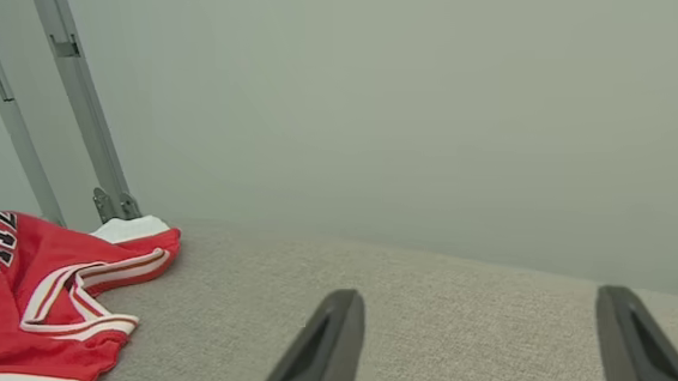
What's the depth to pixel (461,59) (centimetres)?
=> 62.4 cm
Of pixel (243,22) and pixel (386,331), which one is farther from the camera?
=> pixel (243,22)
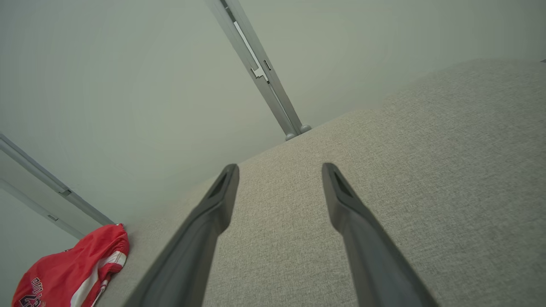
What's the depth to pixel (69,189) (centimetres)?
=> 78.6 cm
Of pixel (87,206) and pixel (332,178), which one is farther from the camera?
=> pixel (87,206)
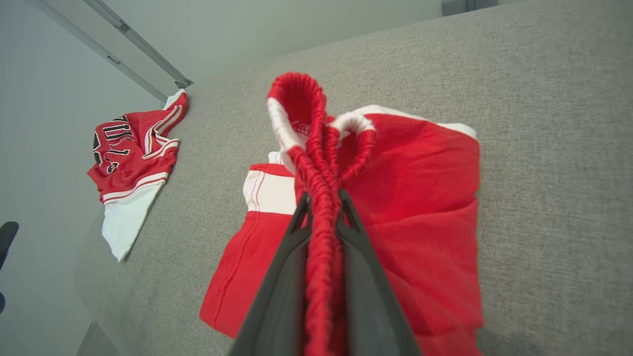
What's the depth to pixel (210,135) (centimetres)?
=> 33.3 cm
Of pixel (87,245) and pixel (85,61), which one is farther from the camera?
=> pixel (85,61)
